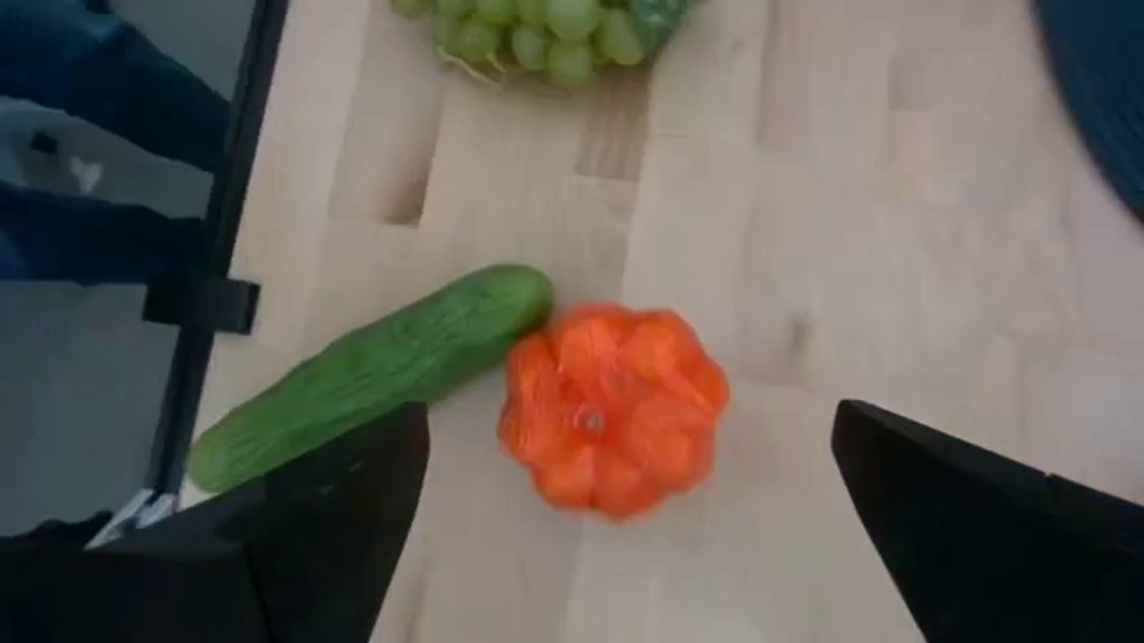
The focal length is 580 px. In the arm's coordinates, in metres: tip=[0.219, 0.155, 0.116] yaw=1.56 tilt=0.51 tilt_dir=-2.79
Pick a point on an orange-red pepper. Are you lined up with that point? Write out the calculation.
Orange-red pepper: pixel (614, 409)
Where the gripper would land: (653, 411)
Offset right in the image: about -0.012 m
Offset up in the image: about 0.000 m
Image right, in the arm's axes = (cos(yaw), sin(yaw)) = (cos(1.56), sin(1.56)) = (0.011, 1.000)
Image up, in the arm's axes = (-sin(yaw), cos(yaw)) = (-1.000, 0.011)
Move = offset right * image right + offset up * image up = -0.012 * (0.011, 1.000) + 0.000 * (-1.000, 0.011) = (0.000, -0.012) m
Goal = tip + move = (0.219, 0.155) + (0.000, -0.012) = (0.219, 0.143) m
Distance to move = sqrt(0.000^2 + (-0.012)^2) = 0.012 m
Lined up (within 0.02 m)? 0.012 < 0.02, so yes
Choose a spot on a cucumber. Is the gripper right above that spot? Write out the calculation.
Cucumber: pixel (369, 375)
Where the gripper would land: (653, 411)
Offset right in the image: about -0.107 m
Offset up in the image: about 0.011 m
Image right, in the arm's axes = (cos(yaw), sin(yaw)) = (cos(1.56), sin(1.56)) = (0.011, 1.000)
Image up, in the arm's axes = (-sin(yaw), cos(yaw)) = (-1.000, 0.011)
Move = offset right * image right + offset up * image up = -0.107 * (0.011, 1.000) + 0.011 * (-1.000, 0.011) = (-0.012, -0.107) m
Goal = tip + move = (0.219, 0.155) + (-0.012, -0.107) = (0.207, 0.048) m
Distance to move = sqrt((-0.012)^2 + (-0.107)^2) = 0.108 m
Lined up (within 0.02 m)? 0.108 >= 0.02, so no
